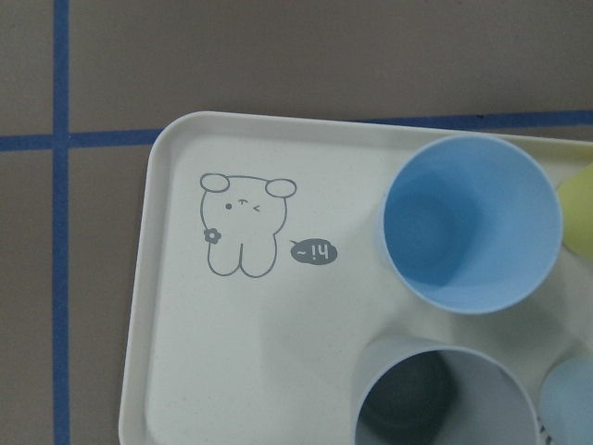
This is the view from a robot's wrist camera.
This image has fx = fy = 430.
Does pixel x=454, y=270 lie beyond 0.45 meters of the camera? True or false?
false
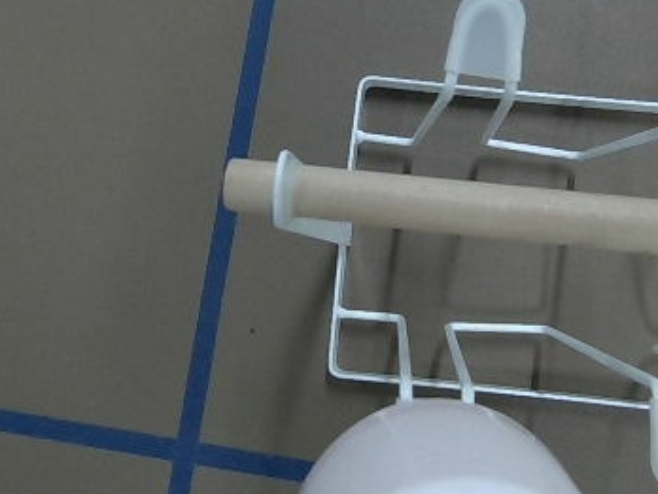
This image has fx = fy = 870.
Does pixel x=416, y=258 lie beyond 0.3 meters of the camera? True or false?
true
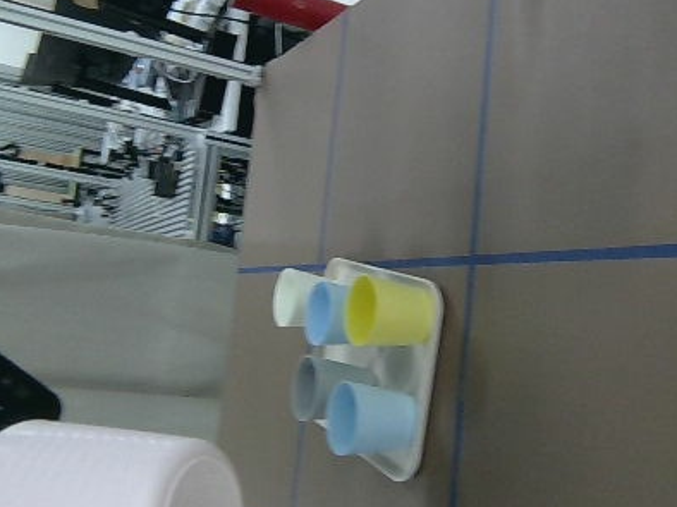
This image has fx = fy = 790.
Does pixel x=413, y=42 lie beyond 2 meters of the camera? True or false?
false
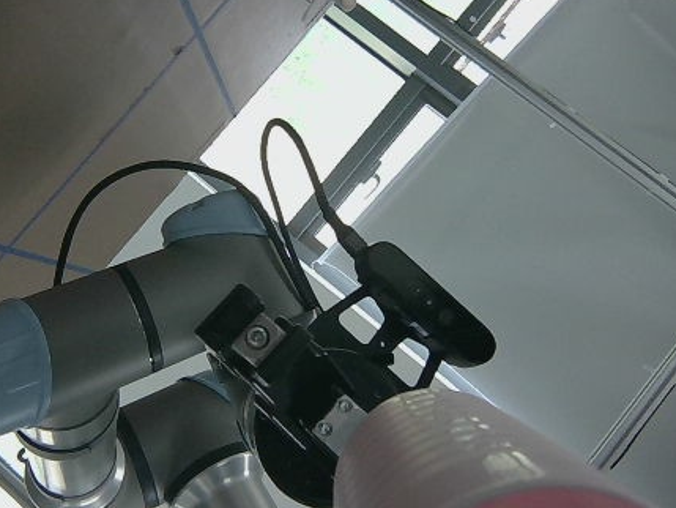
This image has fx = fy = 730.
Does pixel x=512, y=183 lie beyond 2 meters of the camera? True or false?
true
